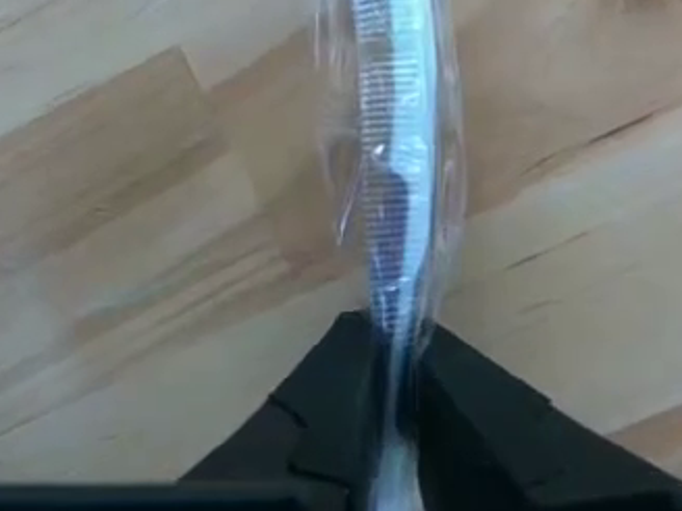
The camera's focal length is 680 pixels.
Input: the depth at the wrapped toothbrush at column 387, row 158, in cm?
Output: 9.8
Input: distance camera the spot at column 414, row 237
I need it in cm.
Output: 9.9
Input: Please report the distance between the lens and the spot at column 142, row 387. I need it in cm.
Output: 11.4
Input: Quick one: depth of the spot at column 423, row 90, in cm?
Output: 9.6
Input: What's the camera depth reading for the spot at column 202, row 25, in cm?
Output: 9.8
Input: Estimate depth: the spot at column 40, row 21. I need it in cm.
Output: 9.8
